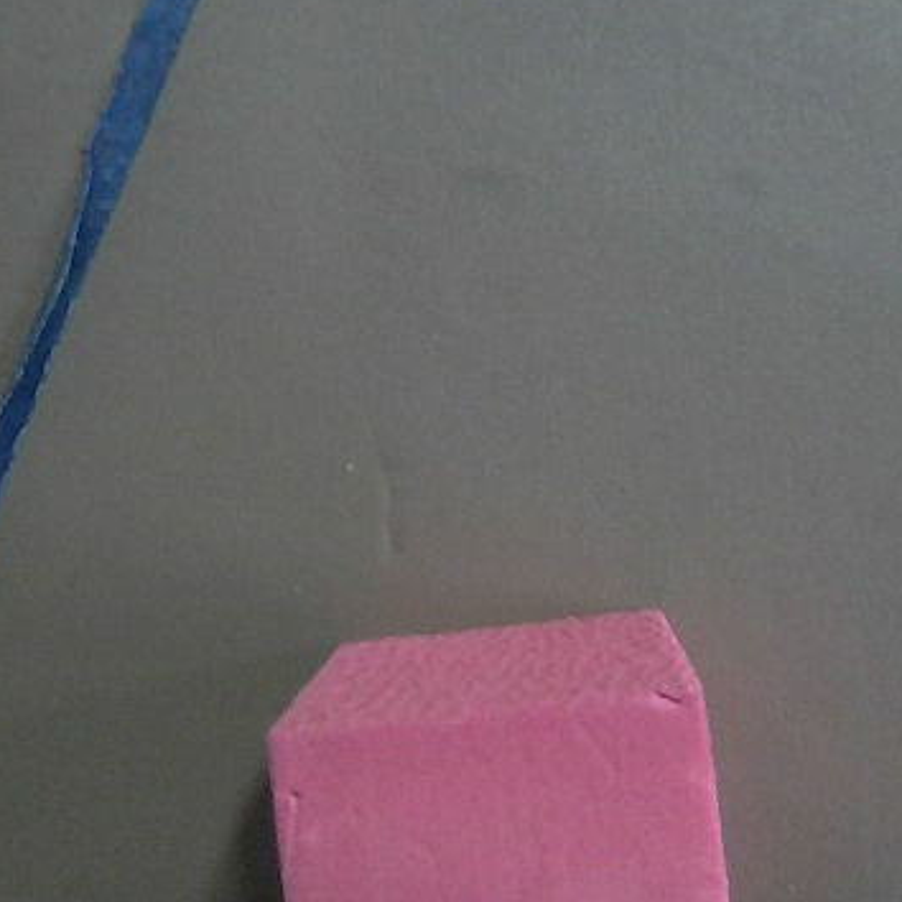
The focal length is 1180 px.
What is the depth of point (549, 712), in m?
0.158
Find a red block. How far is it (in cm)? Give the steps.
Pixel: (498, 816)
Edge pixels: (282, 852), (718, 805)
Span in pixels = sqrt((718 - 282)^2 + (852 - 805)^2) = 439 px
Real span ≈ 5.9 cm
Depth = focal length * real span / span in pixels = 1180 * 5.9 / 439 = 15.9 cm
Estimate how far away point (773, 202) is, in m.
0.215
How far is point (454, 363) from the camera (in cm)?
21.8
